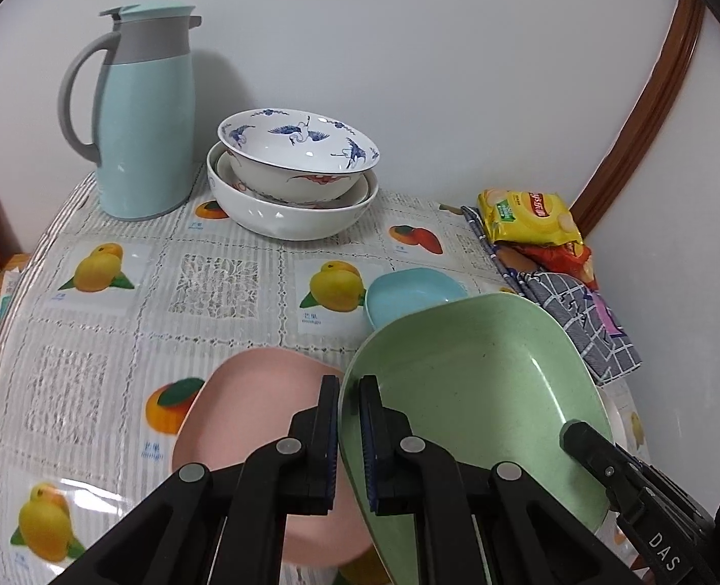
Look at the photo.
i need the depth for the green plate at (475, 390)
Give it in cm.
15.5
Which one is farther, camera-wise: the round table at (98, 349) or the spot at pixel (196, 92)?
spot at pixel (196, 92)
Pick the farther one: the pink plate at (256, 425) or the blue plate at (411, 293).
blue plate
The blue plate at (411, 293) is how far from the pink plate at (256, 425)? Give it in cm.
20.2
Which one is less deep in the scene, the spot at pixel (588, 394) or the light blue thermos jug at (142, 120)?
spot at pixel (588, 394)
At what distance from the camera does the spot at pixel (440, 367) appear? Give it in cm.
15.7
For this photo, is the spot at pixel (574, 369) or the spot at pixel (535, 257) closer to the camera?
spot at pixel (574, 369)
